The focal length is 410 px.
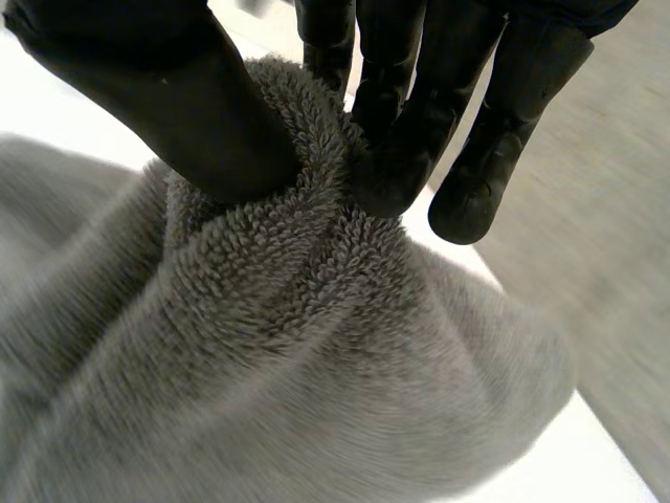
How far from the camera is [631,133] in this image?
55.2 cm

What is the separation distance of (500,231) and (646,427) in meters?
0.32

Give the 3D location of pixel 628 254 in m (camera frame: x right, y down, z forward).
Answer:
(0.392, 0.008, 0.538)

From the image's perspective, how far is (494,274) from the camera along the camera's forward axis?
2.183 feet

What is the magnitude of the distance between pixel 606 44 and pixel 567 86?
0.07m

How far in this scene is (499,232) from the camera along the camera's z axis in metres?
0.67

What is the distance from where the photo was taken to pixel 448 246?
639mm

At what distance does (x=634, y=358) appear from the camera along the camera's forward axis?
0.52 m

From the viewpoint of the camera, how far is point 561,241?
0.60 meters

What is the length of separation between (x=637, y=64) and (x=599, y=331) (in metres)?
0.37

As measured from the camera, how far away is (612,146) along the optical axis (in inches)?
22.27

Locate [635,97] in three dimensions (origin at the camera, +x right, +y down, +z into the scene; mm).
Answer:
(413, -203, 553)

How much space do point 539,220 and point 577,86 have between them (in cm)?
20.6

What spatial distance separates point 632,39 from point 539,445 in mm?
551

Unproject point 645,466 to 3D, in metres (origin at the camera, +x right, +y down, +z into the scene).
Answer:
(0.383, 0.266, 0.499)

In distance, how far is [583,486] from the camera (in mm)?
415

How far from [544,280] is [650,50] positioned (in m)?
0.34

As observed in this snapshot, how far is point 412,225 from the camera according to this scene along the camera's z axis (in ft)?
2.00
